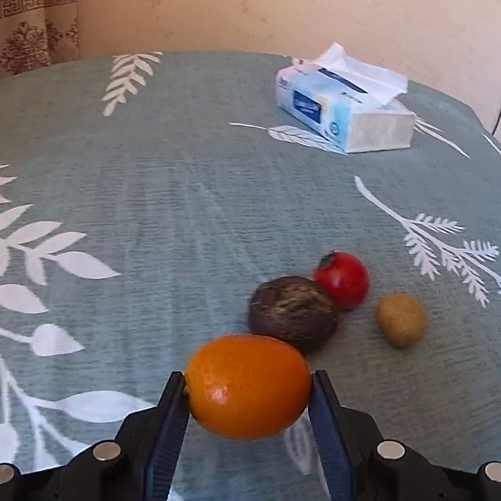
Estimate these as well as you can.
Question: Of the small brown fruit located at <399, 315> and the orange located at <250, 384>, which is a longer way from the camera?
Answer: small brown fruit

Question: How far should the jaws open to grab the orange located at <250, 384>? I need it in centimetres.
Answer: 4

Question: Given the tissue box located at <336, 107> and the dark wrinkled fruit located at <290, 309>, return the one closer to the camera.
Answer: dark wrinkled fruit

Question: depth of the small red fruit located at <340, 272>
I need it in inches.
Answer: 7

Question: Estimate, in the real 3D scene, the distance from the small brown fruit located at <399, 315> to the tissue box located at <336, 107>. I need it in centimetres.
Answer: 21

